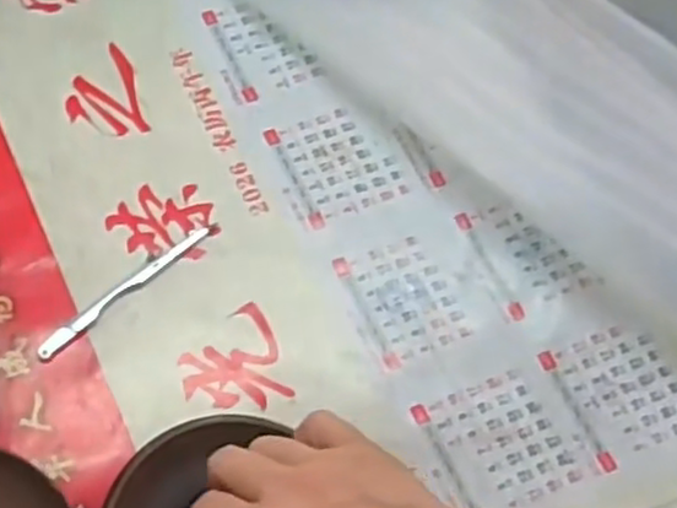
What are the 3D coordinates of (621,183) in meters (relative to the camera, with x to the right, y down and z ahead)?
(0.141, -0.034, 0.487)

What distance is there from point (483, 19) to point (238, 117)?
156 millimetres

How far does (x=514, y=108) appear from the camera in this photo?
500 mm

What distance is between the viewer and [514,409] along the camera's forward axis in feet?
1.391

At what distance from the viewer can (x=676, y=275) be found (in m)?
0.469

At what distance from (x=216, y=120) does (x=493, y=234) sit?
0.155 metres

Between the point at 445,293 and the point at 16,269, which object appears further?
the point at 445,293

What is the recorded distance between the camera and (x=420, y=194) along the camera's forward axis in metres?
0.468

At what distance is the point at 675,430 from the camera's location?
1.438ft

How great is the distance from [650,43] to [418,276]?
215 millimetres

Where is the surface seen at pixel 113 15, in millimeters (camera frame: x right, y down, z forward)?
(-125, -131, 473)

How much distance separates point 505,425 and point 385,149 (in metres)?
0.157

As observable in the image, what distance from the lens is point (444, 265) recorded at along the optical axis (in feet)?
1.487

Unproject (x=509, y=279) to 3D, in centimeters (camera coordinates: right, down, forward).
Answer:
(8.3, 1.4, 45.9)

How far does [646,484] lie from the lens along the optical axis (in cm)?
42.5

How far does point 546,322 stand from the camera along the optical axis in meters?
0.451

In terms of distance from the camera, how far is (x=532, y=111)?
500 mm

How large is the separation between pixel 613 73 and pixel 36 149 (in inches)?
12.61

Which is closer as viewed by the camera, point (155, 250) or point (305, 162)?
point (155, 250)

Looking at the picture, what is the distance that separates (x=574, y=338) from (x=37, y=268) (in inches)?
10.47
